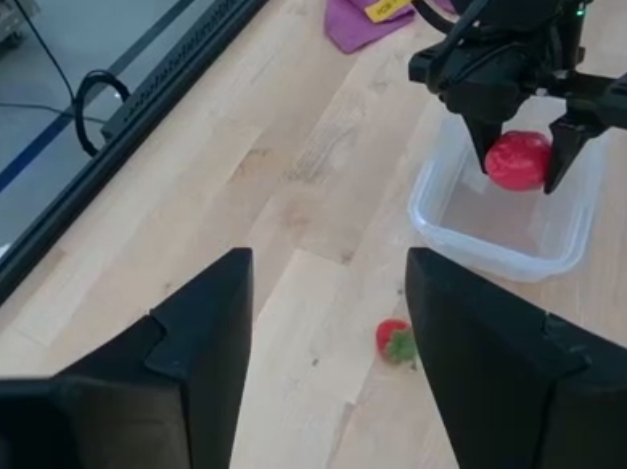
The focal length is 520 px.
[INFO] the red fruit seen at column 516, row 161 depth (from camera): 14.9 inches.
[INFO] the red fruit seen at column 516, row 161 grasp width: 1.7 inches.
